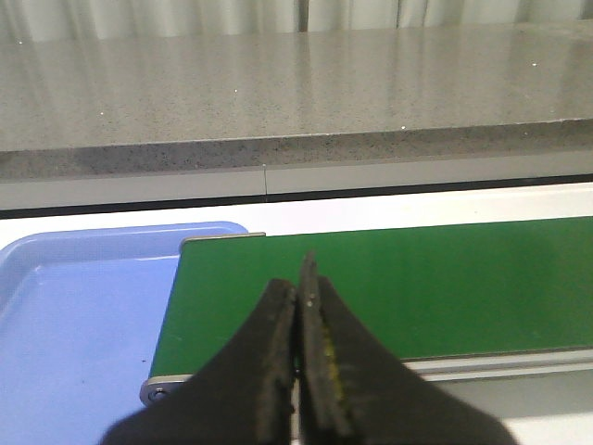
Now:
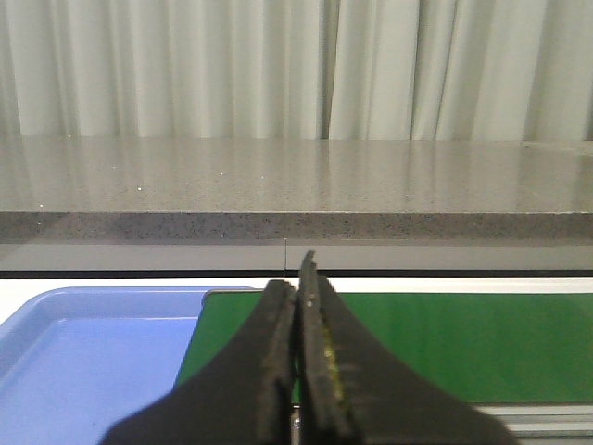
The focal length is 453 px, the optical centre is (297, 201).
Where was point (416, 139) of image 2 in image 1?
[403, 26]
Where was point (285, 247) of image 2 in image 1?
[265, 173]
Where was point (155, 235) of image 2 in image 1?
[124, 168]
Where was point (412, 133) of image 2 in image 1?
[399, 19]
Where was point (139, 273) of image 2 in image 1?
[114, 206]
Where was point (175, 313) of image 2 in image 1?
[155, 253]
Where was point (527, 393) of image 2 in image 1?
[506, 341]
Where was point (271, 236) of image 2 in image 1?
[249, 163]
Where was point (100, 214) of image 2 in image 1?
[61, 150]
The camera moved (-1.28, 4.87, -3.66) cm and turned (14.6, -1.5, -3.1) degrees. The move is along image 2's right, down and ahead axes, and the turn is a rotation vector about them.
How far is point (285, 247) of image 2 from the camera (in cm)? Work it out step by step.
In image 1: (265, 173)
Lens distortion: small
Without the rotation = (265, 173) rotated by (-14.6, 1.5, 3.1) degrees = (275, 288)
Shift in y = 288 - 247 = 41 px
Pixels from centre = 288 - 201 = 87 px
Depth = (focal length * move down - pixels from centre * move ahead) / shift = (453 * 4.87 - 87 * (-3.66)) / 41 = (2206.11 - (-318.42)) / 41 = 2524.53 / 41 = 61.6 cm
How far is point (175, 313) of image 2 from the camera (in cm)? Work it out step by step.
In image 1: (155, 253)
Lens distortion: small
Without the rotation = (155, 253) rotated by (-14.6, 1.5, 3.1) degrees = (154, 367)
Shift in y = 367 - 313 = 54 px
Pixels from centre = 367 - 201 = 166 px
Depth = (focal length * move down - pixels from centre * move ahead) / shift = (453 * 4.87 - 166 * (-3.66)) / 54 = (2206.11 - (-607.56)) / 54 = 2813.67 / 54 = 52.1 cm
